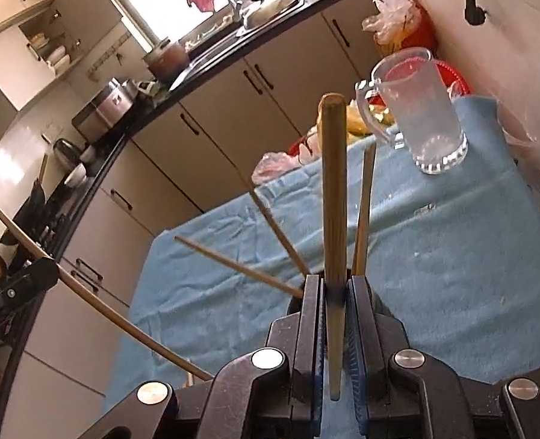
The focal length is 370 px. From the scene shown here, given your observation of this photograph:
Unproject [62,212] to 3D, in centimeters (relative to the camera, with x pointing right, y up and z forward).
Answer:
(-92.1, 1.4, 144.9)

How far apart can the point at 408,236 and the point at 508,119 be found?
1.665ft

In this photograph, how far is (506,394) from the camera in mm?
58

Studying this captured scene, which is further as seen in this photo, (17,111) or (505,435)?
(17,111)

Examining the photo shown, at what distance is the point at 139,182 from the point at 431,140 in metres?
1.536

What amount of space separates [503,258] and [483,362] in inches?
4.47

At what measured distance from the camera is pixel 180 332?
1.853 ft

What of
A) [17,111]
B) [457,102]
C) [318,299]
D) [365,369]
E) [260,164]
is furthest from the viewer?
[17,111]

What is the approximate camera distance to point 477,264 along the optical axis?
1.119 ft

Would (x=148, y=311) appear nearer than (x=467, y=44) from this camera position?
Yes

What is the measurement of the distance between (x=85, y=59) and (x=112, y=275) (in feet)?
4.767

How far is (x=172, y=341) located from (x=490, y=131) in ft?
1.901

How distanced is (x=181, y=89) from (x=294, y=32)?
22.15 inches

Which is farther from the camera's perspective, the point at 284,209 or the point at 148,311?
the point at 148,311

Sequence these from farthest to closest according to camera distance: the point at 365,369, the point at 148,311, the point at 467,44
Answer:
the point at 467,44 → the point at 148,311 → the point at 365,369

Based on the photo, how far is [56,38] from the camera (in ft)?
6.041

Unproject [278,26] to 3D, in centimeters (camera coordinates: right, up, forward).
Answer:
(1.3, 75.0, 131.3)

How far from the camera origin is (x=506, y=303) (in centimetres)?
29.4

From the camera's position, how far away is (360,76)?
141.9cm

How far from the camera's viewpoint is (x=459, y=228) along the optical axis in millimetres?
381

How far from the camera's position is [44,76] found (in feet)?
5.320

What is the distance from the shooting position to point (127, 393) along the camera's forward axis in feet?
1.787

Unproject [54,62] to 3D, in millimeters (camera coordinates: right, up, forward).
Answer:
(-1319, 874, 1782)
